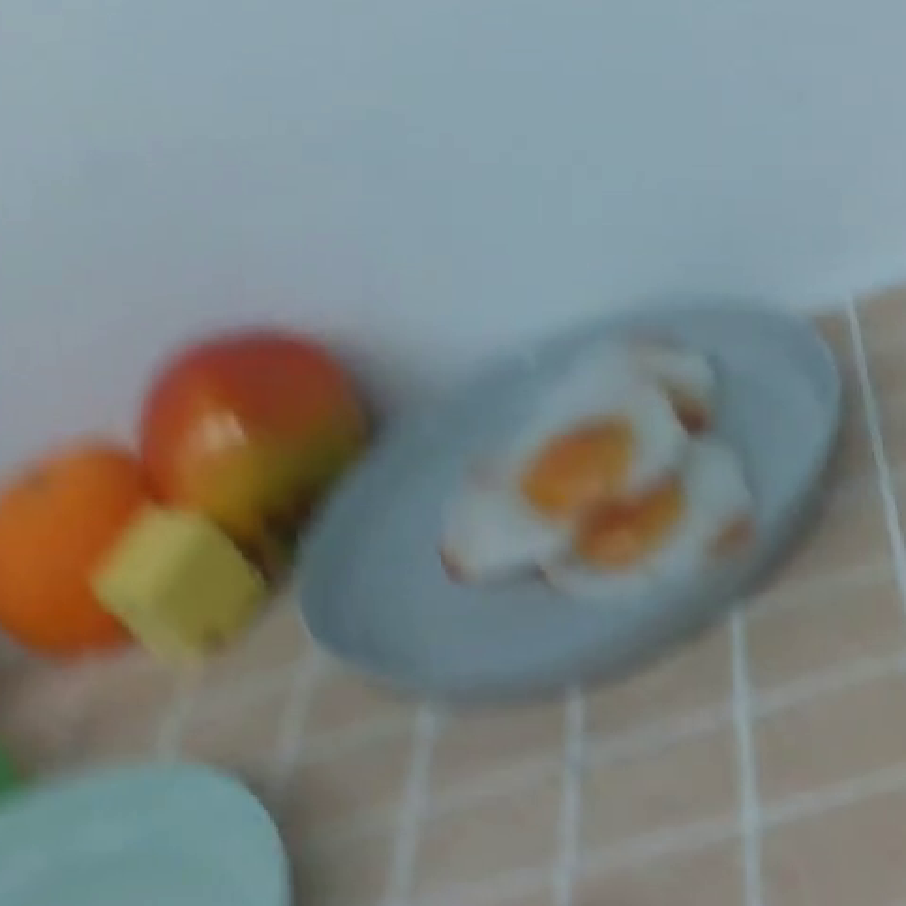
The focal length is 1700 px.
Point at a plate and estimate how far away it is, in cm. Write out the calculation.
Position in the image: (445, 640)
Edges: (329, 651), (834, 362)
Size in pixels = sqrt((834 - 329)**2 + (651 - 362)**2) = 582 px
Actual size ~ 18.0 cm
Depth = focal length * actual size / size in pixels = 1700 * 18.0 / 582 = 52.6 cm
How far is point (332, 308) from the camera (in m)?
0.620
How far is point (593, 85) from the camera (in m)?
0.570
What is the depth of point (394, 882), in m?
0.442
